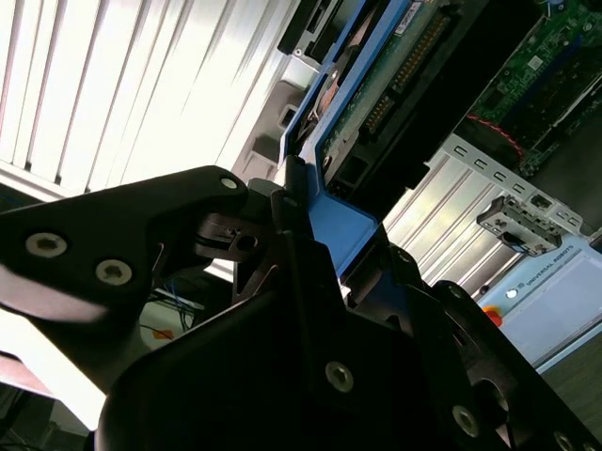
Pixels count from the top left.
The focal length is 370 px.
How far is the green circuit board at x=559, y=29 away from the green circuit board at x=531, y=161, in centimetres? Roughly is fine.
15 cm
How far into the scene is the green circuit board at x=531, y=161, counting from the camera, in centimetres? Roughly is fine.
47 cm
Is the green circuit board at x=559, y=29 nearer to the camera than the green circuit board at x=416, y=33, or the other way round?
The green circuit board at x=416, y=33
